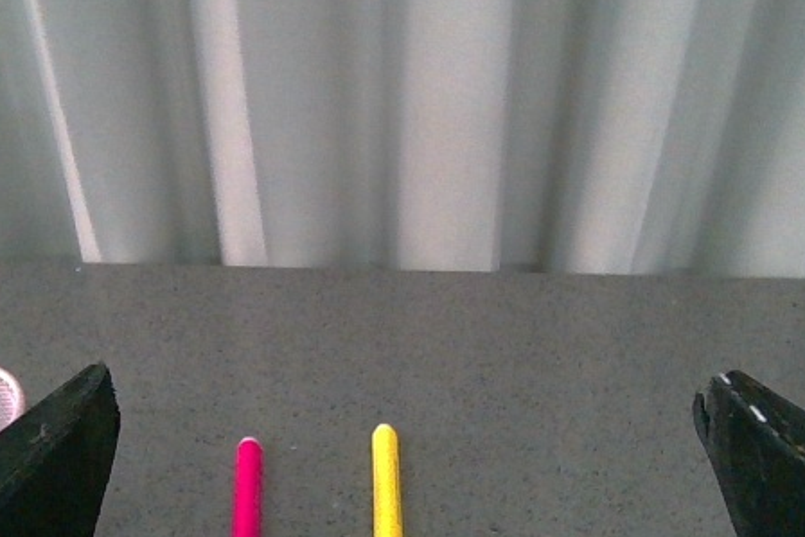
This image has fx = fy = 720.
Question: In the wrist camera image, does the gripper need to move up or down to point straight at the pink pen seen at (250, 455)? Answer in a sentence.
Answer: Move down in the image.

Question: Does the end effector have to travel left to line up with the pink pen seen at (250, 455)?
Answer: yes

Question: Depth of the pink pen seen at (250, 455) from the viewer (metres)? Tell me briefly.
Answer: 0.449 m, roughly.

